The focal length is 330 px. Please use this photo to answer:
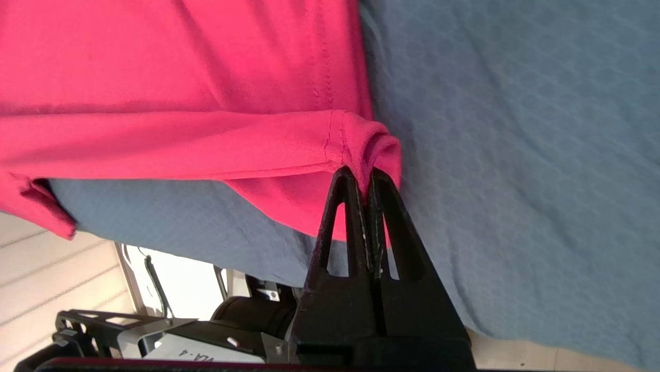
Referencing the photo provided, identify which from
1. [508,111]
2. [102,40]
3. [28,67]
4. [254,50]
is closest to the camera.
[508,111]

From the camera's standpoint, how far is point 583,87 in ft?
0.415

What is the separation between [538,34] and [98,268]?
161.6cm

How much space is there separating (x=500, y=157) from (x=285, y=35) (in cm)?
11.3

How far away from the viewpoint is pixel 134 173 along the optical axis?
0.230 meters

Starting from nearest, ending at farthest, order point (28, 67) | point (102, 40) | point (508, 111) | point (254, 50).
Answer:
point (508, 111)
point (254, 50)
point (102, 40)
point (28, 67)

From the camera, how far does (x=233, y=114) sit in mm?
176

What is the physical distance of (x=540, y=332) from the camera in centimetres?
18.6

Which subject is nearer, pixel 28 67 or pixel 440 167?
pixel 440 167

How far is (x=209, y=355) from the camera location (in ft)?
1.460

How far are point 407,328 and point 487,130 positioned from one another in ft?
0.335

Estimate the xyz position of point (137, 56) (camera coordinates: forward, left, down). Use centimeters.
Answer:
(20.9, 12.2, -8.2)

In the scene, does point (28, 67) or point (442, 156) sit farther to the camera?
point (28, 67)

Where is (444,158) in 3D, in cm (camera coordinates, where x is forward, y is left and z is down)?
(15.2, -5.1, -1.3)

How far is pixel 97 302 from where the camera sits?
1.325 meters

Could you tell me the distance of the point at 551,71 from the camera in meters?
0.129

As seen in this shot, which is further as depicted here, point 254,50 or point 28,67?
point 28,67

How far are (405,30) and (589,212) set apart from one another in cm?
11.0

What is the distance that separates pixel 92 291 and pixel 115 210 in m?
1.293

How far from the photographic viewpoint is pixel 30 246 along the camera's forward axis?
1131mm

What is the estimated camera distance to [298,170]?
0.153m

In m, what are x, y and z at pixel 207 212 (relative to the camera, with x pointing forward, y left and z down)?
(0.257, 0.096, 0.019)

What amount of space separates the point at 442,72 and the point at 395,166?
0.149ft
